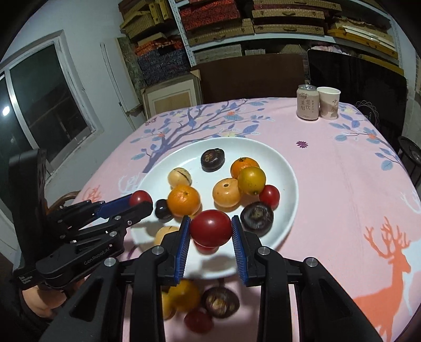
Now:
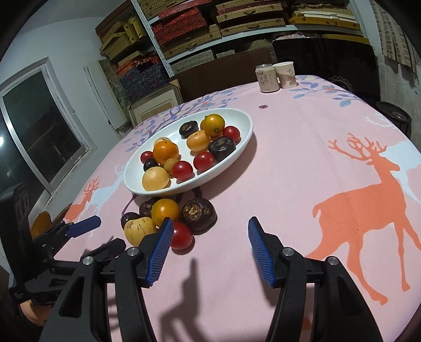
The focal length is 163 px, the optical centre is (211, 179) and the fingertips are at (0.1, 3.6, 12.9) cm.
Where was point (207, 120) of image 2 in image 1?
[245, 175]
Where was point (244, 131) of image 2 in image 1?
[284, 191]
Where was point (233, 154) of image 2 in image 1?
[271, 234]
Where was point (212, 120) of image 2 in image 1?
[251, 176]
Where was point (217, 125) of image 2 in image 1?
[257, 186]
